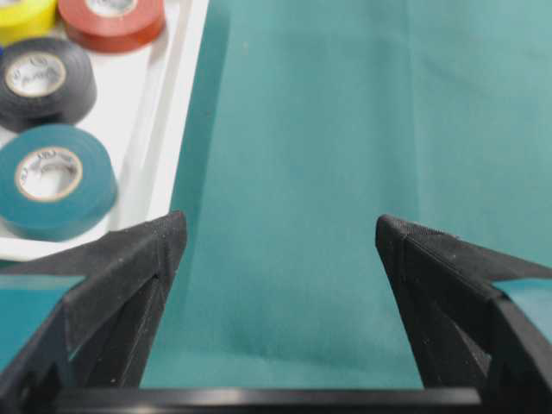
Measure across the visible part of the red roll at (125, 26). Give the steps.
True size: about 6.9 cm
Edges: (65, 26), (164, 26)
Size in the image = 164 - 65 = 99 px
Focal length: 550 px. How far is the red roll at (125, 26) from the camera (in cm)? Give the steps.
Depth = focal length * true size / size in the image = 550 * 6.9 / 99 = 38.3 cm
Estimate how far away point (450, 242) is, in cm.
12.6
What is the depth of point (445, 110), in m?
0.395
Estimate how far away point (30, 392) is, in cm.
8.7
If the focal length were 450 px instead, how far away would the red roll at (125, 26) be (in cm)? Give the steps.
Depth = focal length * true size / size in the image = 450 * 6.9 / 99 = 31.4 cm
